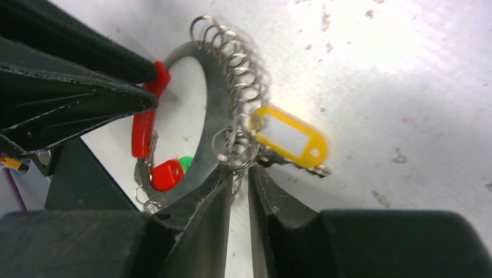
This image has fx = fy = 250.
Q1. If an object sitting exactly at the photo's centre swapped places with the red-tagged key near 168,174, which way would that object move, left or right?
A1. left

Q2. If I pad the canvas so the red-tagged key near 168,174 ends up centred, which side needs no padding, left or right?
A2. right

